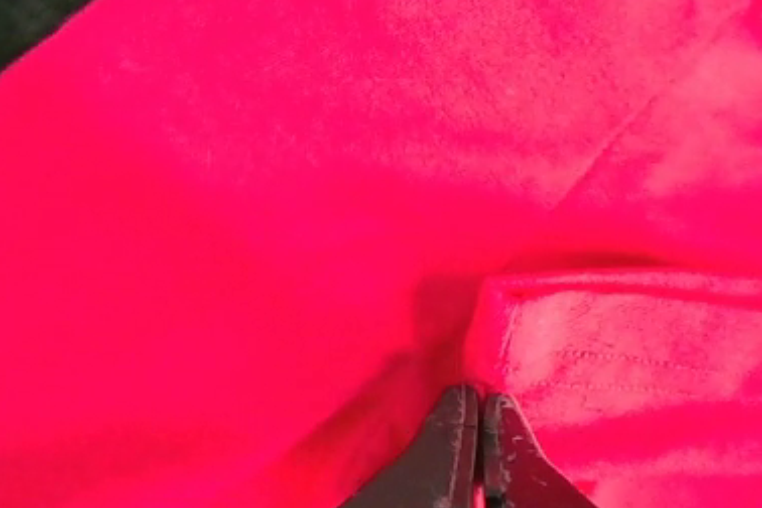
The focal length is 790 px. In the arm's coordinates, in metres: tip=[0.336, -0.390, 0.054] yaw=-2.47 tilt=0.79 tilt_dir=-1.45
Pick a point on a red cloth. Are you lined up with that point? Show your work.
Red cloth: pixel (658, 132)
Going straight down, the gripper lands at: (436, 383)
Error right in the image ≈ 0.058 m
Error up in the image ≈ 0.054 m
Image right, in the arm's axes = (cos(yaw), sin(yaw)) = (cos(-2.47), sin(-2.47)) = (-0.783, -0.622)
Image up, in the arm's axes = (-sin(yaw), cos(yaw)) = (0.622, -0.783)
Move = error right × image right + error up × image up = 0.058 × (-0.783, -0.622) + 0.054 × (0.622, -0.783) = (-0.012, -0.078) m
New position = tip + move = (0.336, -0.390) + (-0.012, -0.078) = (0.324, -0.468) m
Distance to move = √((-0.012)² + (-0.078)²) = 0.079 m
Lined up (within 0.02 m)? 0.079 ≥ 0.02, so no
